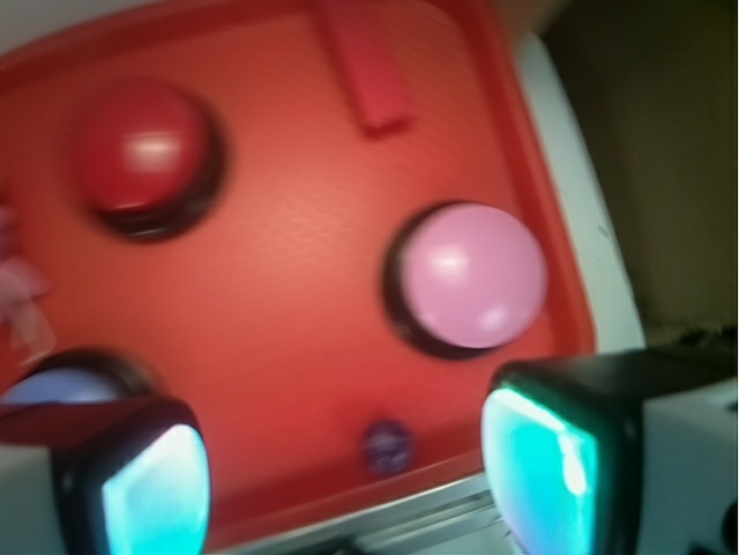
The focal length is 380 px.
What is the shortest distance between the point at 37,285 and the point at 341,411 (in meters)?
0.18

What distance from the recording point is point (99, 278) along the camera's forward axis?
0.677 ft

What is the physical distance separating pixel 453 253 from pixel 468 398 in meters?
0.09

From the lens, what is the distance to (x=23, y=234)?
0.20m

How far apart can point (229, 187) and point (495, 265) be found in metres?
0.15

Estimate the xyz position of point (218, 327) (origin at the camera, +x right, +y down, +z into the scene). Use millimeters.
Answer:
(-73, 25, 210)

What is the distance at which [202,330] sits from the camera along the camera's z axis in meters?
0.21

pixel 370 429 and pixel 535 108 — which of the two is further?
pixel 535 108

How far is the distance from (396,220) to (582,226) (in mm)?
125

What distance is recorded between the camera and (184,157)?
19.0 centimetres

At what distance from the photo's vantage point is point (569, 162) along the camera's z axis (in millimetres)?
247

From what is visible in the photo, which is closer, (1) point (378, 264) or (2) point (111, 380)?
(2) point (111, 380)

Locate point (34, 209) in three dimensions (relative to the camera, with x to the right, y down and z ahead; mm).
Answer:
(-183, -42, 206)

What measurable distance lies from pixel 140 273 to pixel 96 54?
14.1cm

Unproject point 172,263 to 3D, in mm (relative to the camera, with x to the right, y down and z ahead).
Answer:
(-100, -11, 211)

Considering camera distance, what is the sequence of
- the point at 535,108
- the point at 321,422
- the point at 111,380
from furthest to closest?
the point at 535,108 > the point at 321,422 > the point at 111,380

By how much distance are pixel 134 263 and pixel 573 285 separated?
24.9cm

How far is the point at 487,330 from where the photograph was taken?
0.627ft

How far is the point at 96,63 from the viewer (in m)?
0.22

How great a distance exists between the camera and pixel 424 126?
235mm

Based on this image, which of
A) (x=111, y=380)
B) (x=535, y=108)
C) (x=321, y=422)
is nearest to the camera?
(x=111, y=380)

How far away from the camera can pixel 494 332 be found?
19.2cm
